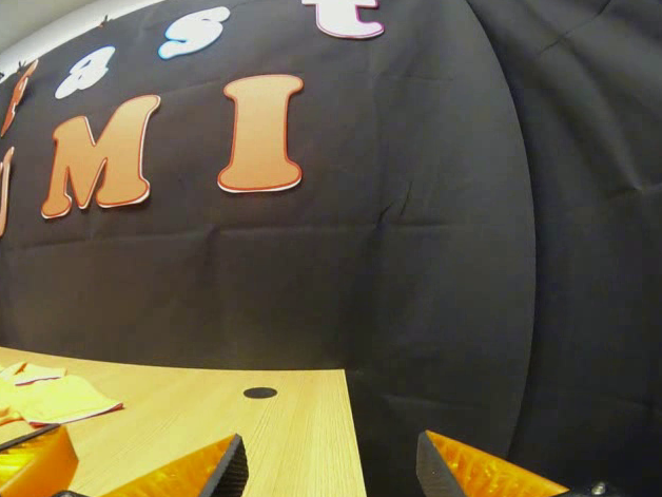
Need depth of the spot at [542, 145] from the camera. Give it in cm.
53.0 cm

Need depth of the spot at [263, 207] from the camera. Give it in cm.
63.2 cm

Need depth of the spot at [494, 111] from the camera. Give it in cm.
60.4 cm

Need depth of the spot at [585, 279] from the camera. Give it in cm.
44.5 cm

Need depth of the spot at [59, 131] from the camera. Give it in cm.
62.6 cm

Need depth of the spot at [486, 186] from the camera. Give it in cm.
59.6 cm

